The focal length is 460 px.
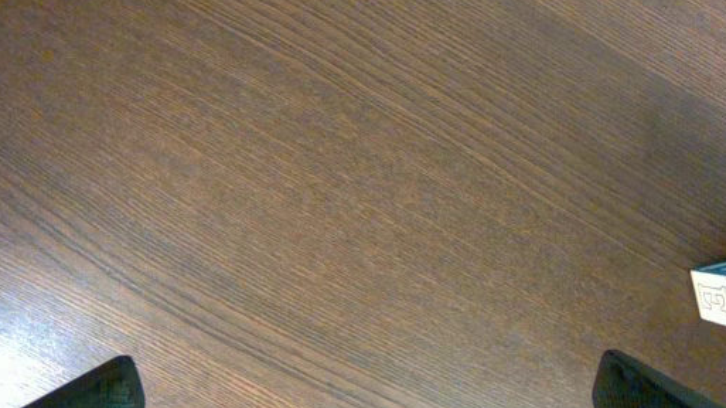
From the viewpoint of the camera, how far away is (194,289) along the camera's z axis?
27.1 cm

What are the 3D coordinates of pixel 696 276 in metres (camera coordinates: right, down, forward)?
(0.204, 0.044, 0.273)

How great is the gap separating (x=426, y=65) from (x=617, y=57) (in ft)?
0.40

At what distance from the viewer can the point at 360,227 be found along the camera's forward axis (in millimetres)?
276

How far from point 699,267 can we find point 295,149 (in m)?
0.26

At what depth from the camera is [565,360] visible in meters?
0.28

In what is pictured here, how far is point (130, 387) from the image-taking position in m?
0.09

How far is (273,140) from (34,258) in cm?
15.6

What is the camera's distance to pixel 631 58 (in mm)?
285

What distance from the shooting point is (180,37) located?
27.9cm

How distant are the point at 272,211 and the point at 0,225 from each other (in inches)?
6.26

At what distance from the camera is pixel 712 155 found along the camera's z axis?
11.16 inches

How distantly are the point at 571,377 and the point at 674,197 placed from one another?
0.13 metres

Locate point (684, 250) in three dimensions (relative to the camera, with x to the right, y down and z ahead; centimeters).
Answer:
(20.1, 2.9, 28.0)

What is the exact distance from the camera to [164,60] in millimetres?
278

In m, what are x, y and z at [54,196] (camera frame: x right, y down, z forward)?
(-0.182, -0.004, 0.272)

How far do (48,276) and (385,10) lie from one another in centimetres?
25.6

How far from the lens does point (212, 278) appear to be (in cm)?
27.2
